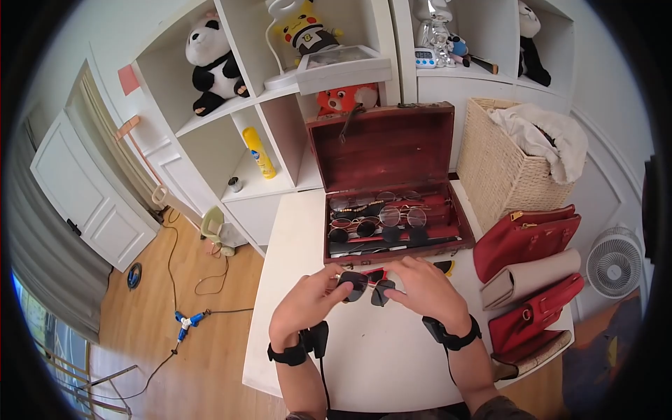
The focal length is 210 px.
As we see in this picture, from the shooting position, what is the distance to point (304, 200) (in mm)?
751

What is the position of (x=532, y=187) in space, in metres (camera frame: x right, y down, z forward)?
(0.440, -0.049, 0.317)

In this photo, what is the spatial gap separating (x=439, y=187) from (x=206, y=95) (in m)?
0.77

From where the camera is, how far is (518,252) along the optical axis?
318 mm

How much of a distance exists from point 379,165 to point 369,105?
0.650ft

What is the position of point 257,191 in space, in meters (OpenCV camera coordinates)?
(-0.299, -0.070, 0.809)

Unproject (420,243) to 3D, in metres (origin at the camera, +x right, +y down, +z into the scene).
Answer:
(0.214, 0.083, 0.495)

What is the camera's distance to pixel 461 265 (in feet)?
1.48

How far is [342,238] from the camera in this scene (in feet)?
1.80

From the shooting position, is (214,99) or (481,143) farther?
(214,99)

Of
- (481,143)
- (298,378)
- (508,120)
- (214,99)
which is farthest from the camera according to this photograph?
(214,99)

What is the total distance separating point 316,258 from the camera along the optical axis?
610 mm

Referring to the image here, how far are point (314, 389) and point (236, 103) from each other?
0.71 m

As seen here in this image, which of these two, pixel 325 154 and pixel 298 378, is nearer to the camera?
pixel 298 378

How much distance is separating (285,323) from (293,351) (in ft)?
0.18

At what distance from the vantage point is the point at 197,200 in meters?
1.52

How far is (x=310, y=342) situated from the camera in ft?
0.97

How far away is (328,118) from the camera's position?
0.46 metres

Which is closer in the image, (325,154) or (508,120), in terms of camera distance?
(508,120)

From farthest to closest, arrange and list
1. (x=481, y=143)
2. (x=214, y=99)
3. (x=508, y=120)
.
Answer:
(x=214, y=99) > (x=481, y=143) > (x=508, y=120)

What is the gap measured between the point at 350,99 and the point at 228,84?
1.226ft

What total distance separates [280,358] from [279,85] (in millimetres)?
602

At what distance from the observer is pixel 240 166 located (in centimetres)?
88.4
